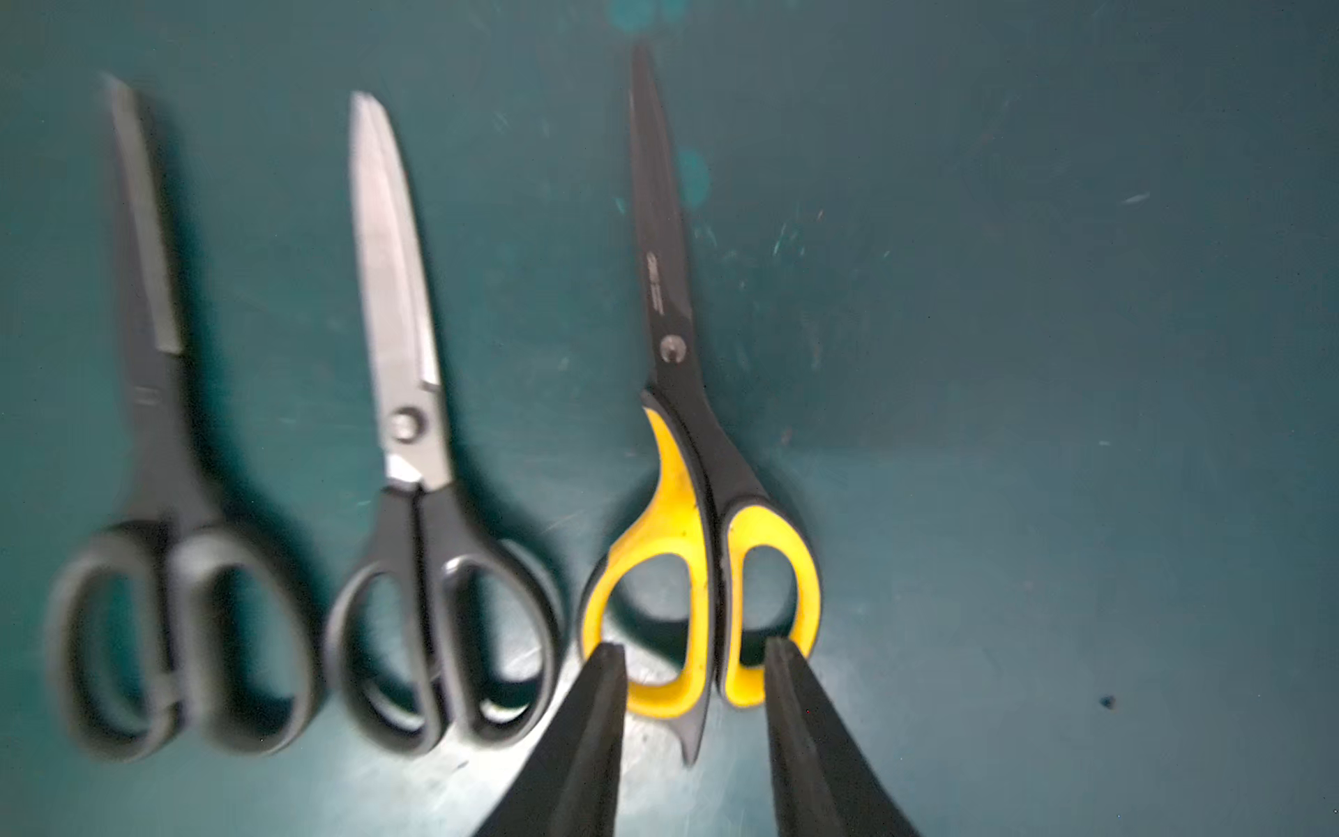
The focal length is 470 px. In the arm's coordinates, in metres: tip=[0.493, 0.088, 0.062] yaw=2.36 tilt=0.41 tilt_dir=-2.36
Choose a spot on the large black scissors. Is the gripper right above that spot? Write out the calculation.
Large black scissors: at (174, 547)
Where the gripper would land: (673, 585)
Error right in the picture ≈ -0.141 m
Error up in the picture ≈ 0.012 m
Picture right, in the arm's axes = (cos(yaw), sin(yaw)) = (cos(2.36), sin(2.36)) = (-0.710, 0.704)
Picture up, in the arm's axes = (-sin(yaw), cos(yaw)) = (-0.704, -0.710)
Move = error right * picture right + error up * picture up = -0.141 * (-0.710, 0.704) + 0.012 * (-0.704, -0.710) = (0.092, -0.108) m
Target = tip + move = (0.493, 0.088) + (0.092, -0.108) = (0.585, -0.020) m
Distance to move = sqrt(0.092^2 + (-0.108)^2) = 0.142 m
Lined up (within 0.02 m)? 0.142 >= 0.02, so no
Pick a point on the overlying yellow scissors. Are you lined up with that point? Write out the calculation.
Overlying yellow scissors: at (708, 515)
Where the gripper would land: (673, 585)
Error right in the picture ≈ 0.010 m
Error up in the picture ≈ 0.023 m
Picture right, in the arm's axes = (cos(yaw), sin(yaw)) = (cos(2.36), sin(2.36)) = (-0.710, 0.704)
Picture up, in the arm's axes = (-sin(yaw), cos(yaw)) = (-0.704, -0.710)
Move = error right * picture right + error up * picture up = 0.010 * (-0.710, 0.704) + 0.023 * (-0.704, -0.710) = (-0.023, -0.009) m
Target = tip + move = (0.493, 0.088) + (-0.023, -0.009) = (0.470, 0.079) m
Distance to move = sqrt((-0.023)^2 + (-0.009)^2) = 0.025 m
Lined up (within 0.02 m)? 0.025 >= 0.02, so no
